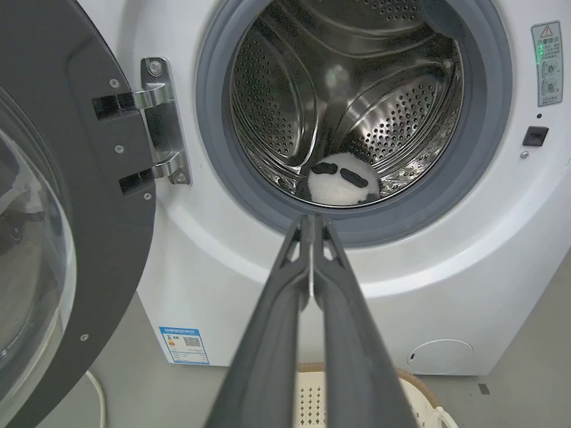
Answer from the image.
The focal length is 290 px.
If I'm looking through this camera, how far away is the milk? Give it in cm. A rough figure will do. no milk in this image
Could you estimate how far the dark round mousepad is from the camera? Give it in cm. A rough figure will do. not found
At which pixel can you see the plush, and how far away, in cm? (342, 184), 52 cm
